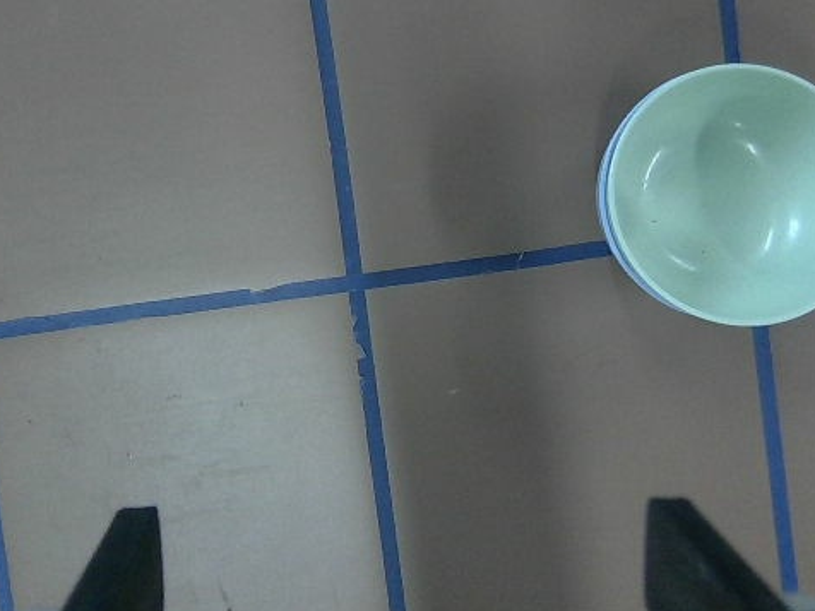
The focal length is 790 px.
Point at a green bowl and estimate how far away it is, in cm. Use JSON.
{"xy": [737, 177], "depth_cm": 46.4}
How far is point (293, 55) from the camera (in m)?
0.473
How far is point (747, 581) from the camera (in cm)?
11.5
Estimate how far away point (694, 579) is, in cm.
12.5
